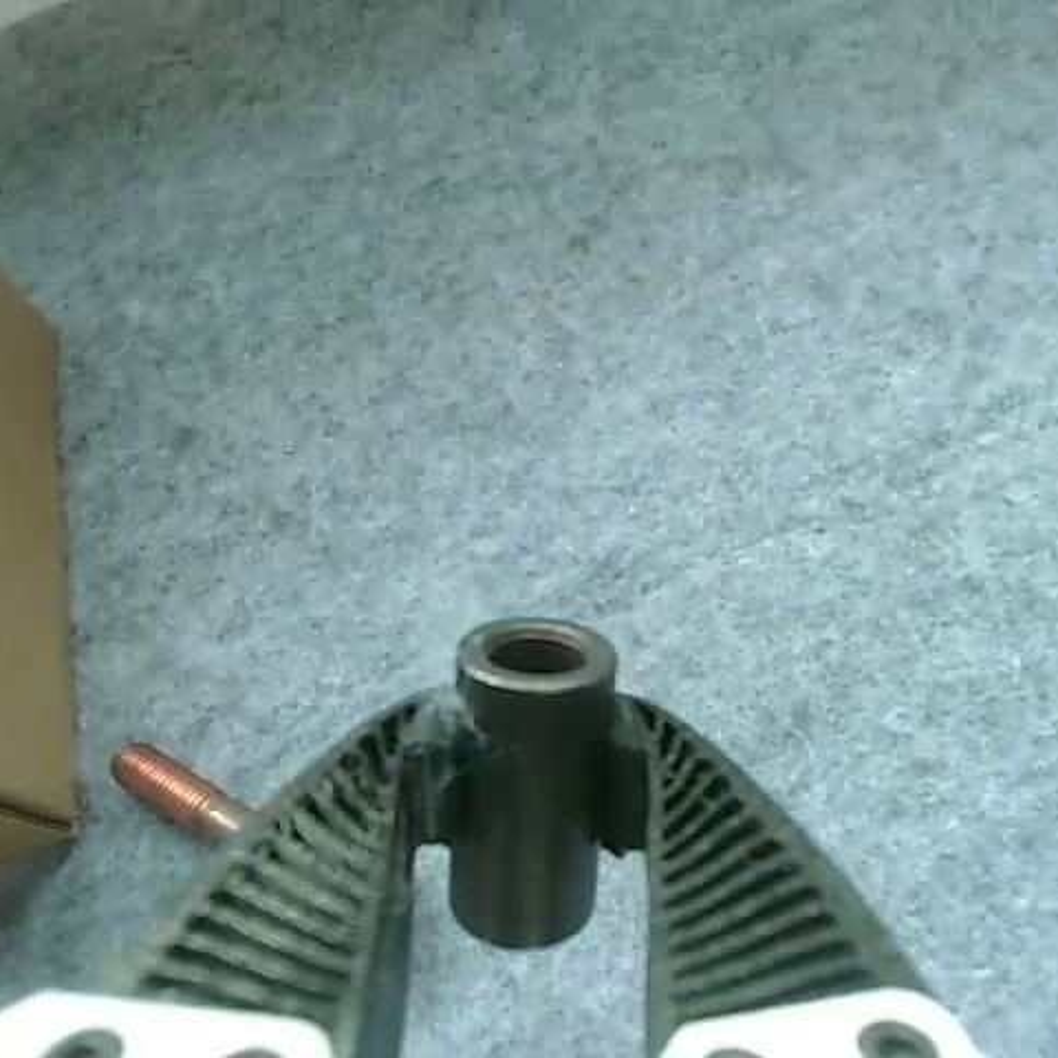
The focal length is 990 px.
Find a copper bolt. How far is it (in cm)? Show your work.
Position in the image: (153, 776)
Edges: (163, 816), (191, 771)
Apparent size = sqrt((191 - 163)^2 + (816 - 771)^2) = 53 px
Actual size ≈ 1.0 cm
Depth = focal length * actual size / apparent size = 990 * 1.0 / 53 = 18.7 cm
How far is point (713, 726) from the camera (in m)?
0.20
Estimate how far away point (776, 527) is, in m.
0.21
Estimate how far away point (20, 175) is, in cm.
31.6
